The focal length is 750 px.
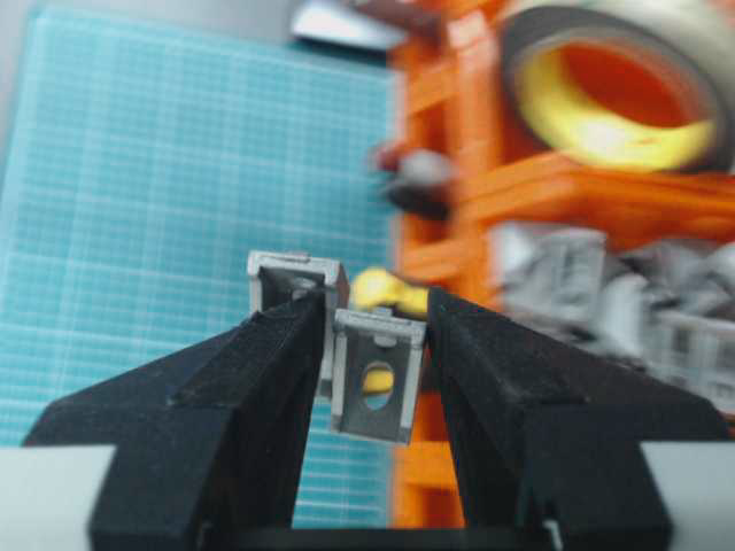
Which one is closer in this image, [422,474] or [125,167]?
[422,474]

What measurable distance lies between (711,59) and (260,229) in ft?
1.169

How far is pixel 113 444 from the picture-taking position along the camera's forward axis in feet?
0.260

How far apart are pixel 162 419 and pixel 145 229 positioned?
0.469 metres

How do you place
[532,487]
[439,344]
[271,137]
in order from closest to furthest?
1. [532,487]
2. [439,344]
3. [271,137]

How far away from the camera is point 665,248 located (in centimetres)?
30.5

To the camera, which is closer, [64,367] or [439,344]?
[439,344]

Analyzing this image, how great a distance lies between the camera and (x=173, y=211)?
53.8 cm

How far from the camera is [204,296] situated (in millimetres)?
530

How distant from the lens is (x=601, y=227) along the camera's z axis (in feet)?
1.003

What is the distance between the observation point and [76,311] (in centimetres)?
50.5

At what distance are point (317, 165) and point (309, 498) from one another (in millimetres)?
247

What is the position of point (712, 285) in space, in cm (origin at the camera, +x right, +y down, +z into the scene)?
(14.0, -0.1, 29.9)

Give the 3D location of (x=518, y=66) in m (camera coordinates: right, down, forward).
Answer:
(0.063, -0.090, 0.305)

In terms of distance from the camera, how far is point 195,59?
1.864ft

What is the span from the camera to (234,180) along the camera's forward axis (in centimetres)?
55.5

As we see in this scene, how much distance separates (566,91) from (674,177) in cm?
5.9
